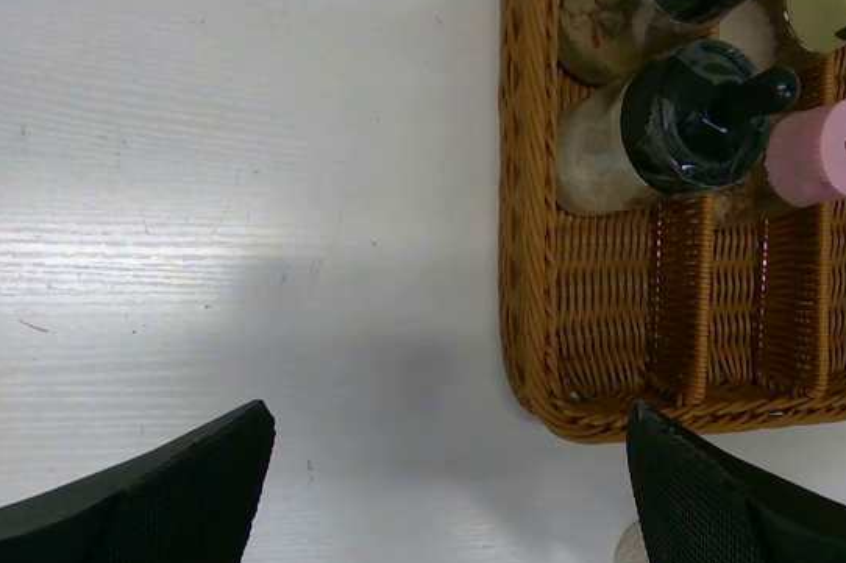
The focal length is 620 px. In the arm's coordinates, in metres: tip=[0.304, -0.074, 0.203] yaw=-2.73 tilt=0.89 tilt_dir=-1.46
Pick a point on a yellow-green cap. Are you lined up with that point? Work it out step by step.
Yellow-green cap: pixel (838, 0)
Spot straight below the gripper: (337, 354)
Error right in the picture ≈ 0.212 m
Error up in the picture ≈ 0.169 m
Picture right, in the arm's axes = (cos(yaw), sin(yaw)) = (cos(-2.73), sin(-2.73)) = (-0.916, -0.400)
Picture up, in the arm's axes = (-sin(yaw), cos(yaw)) = (0.400, -0.916)
Move = error right × picture right + error up × picture up = 0.212 × (-0.916, -0.400) + 0.169 × (0.400, -0.916) = (-0.127, -0.240) m
Goal = tip + move = (0.304, -0.074) + (-0.127, -0.240) = (0.177, -0.314) m
Distance to move = √((-0.127)² + (-0.240)²) = 0.272 m
Lined up (within 0.02 m)? 0.272 ≥ 0.02, so no
